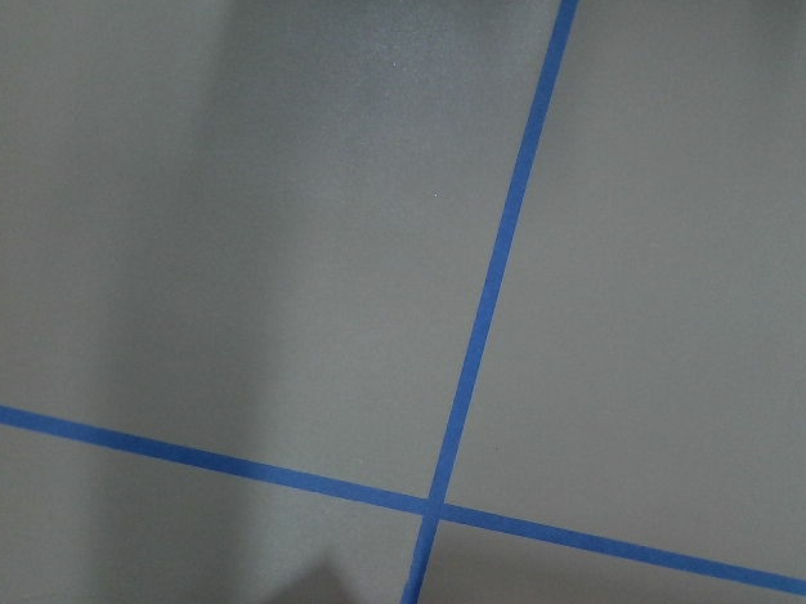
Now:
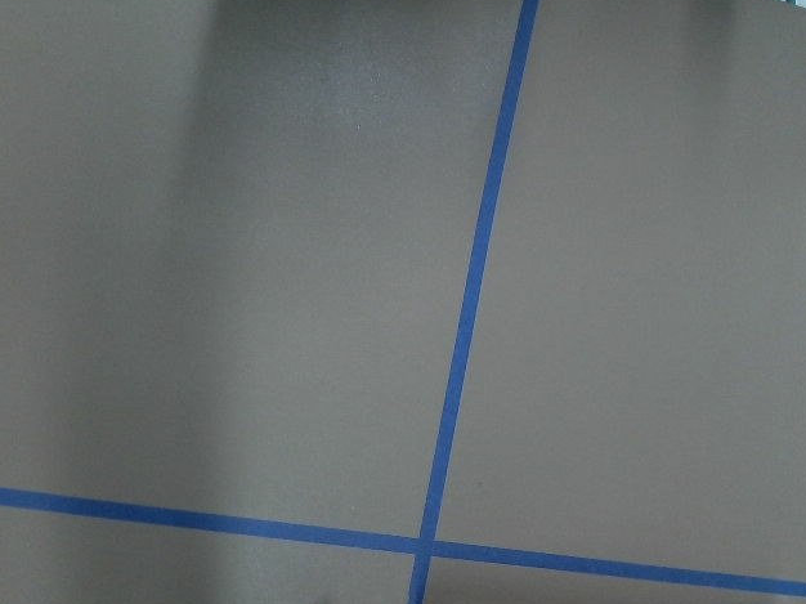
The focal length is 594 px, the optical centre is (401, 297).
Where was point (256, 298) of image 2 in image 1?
[277, 238]
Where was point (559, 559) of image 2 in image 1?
[573, 536]
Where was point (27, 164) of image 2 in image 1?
[55, 84]
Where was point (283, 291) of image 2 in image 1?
[305, 233]
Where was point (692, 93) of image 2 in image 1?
[759, 50]
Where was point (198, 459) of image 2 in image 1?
[209, 397]
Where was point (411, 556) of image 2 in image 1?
[419, 517]
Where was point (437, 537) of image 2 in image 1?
[446, 500]
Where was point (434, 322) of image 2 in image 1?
[460, 277]
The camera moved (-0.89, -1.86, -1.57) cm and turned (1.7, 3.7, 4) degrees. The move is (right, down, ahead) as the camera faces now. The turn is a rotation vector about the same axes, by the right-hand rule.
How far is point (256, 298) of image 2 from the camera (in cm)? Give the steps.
In image 1: (277, 238)
Lens distortion: small
With the camera's turn undone = (277, 238) rotated by (-1.7, -3.7, -4) degrees = (233, 265)
Parallax in y = 265 - 298 = -33 px
Pixels from centre = 265 - 297 = -32 px
Depth = (focal length * move down - pixels from centre * move ahead) / parallax = (594 * (-1.86) - (-32) * (-1.57)) / (-33) = (-1104.84 - 50.24) / (-33) = -1155.08 / (-33) = 35.0 cm
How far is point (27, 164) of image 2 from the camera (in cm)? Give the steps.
In image 1: (55, 84)
Lens distortion: small
With the camera's turn undone = (55, 84) rotated by (-1.7, -3.7, -4) degrees = (-9, 122)
Parallax in y = 122 - 164 = -42 px
Pixels from centre = 122 - 297 = -175 px
Depth = (focal length * move down - pixels from centre * move ahead) / parallax = (594 * (-1.86) - (-175) * (-1.57)) / (-42) = (-1104.84 - 274.75) / (-42) = -1379.59 / (-42) = 32.8 cm
